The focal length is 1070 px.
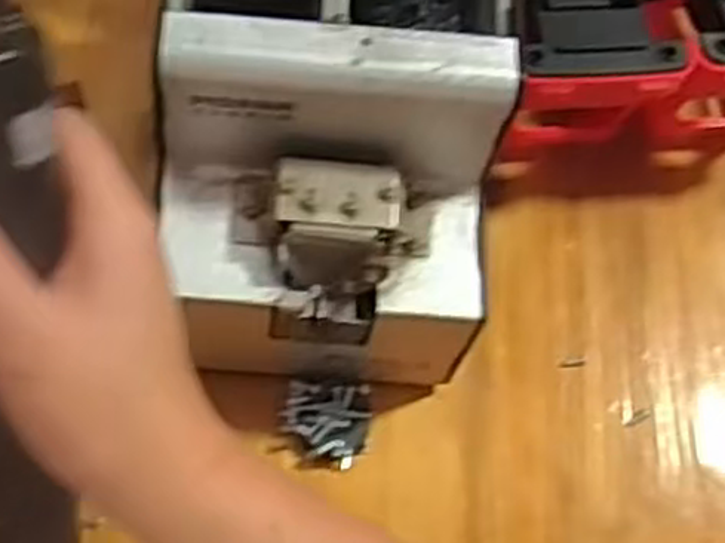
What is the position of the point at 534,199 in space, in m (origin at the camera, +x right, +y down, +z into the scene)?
(0.081, -0.034, 0.512)

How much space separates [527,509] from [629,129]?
0.186 meters

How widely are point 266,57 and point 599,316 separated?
8.65 inches

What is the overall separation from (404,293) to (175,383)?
0.366 ft

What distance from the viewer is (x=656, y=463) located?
1.538ft

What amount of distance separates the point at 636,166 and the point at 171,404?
0.974 ft

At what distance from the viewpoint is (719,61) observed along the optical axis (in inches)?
17.56

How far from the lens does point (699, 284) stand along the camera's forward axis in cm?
50.9

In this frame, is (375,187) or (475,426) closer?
(375,187)

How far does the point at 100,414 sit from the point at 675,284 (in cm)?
31.0

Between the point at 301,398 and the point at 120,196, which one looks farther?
the point at 301,398

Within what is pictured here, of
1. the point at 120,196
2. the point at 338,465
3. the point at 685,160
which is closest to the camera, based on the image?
the point at 120,196

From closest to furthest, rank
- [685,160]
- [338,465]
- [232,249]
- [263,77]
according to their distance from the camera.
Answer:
[263,77], [232,249], [338,465], [685,160]

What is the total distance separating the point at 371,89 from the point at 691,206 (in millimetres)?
231

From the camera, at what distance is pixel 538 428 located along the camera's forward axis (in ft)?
1.532

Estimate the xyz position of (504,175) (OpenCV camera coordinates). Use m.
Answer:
(0.068, -0.046, 0.515)

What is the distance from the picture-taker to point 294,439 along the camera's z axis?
449mm

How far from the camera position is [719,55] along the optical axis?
44.7cm

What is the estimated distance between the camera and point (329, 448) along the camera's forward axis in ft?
1.439

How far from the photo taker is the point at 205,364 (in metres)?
0.440

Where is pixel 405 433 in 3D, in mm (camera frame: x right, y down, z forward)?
(18, 68, 458)

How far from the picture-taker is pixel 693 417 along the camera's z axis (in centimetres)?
48.0

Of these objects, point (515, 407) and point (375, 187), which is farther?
point (515, 407)
